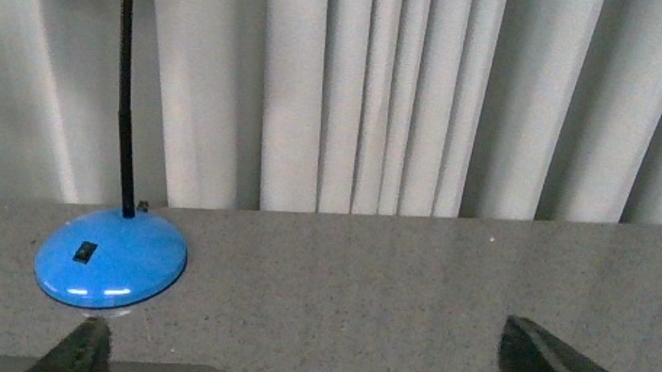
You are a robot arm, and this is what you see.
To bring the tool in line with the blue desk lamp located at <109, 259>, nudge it left.
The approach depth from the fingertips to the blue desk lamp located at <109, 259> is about 34.0 centimeters.
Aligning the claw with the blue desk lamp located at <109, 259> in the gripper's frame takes 13.0 centimeters to the left and 22.7 centimeters down.
